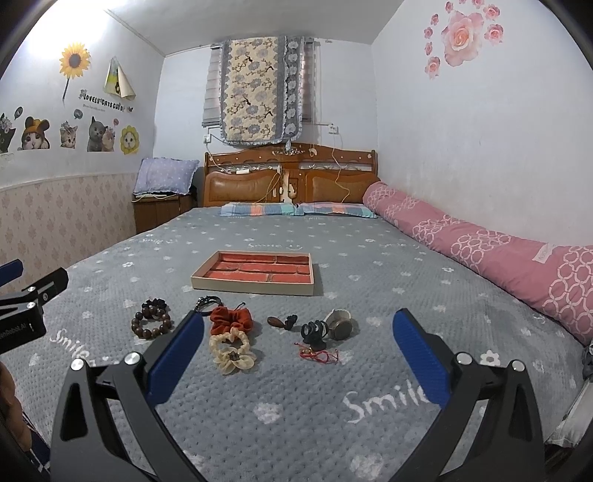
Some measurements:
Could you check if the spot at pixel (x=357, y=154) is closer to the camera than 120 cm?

no

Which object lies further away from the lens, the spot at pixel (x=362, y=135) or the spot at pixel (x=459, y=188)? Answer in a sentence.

Looking at the spot at pixel (x=362, y=135) and the spot at pixel (x=459, y=188), the one further back is the spot at pixel (x=362, y=135).

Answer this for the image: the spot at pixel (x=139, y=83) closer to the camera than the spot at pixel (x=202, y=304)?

no

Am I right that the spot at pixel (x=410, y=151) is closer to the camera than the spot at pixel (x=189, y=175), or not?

yes

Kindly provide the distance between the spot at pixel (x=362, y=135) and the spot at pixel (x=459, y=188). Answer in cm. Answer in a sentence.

The spot at pixel (x=459, y=188) lies at a distance from the spot at pixel (x=362, y=135) of about 146 cm.

